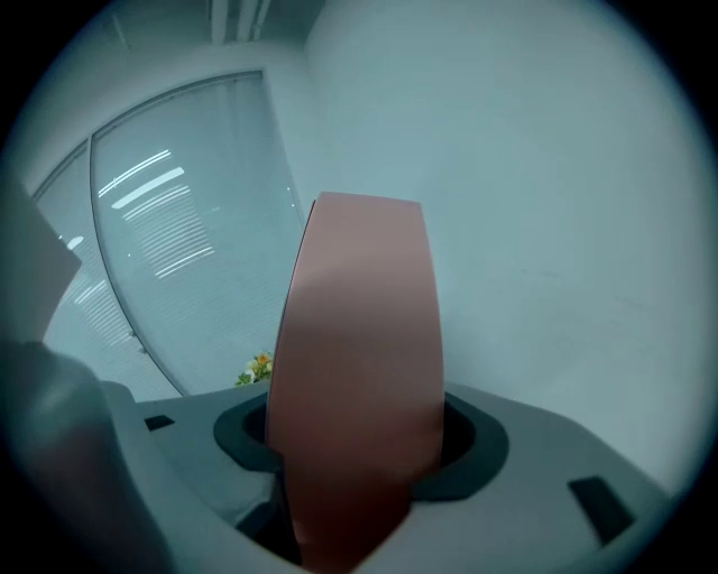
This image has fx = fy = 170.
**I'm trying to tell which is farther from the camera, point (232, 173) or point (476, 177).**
point (232, 173)

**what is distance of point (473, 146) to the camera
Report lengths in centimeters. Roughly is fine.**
approximately 32cm

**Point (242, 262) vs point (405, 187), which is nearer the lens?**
point (405, 187)

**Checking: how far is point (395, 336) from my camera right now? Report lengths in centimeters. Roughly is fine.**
approximately 7cm

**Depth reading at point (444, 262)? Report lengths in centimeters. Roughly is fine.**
approximately 56cm

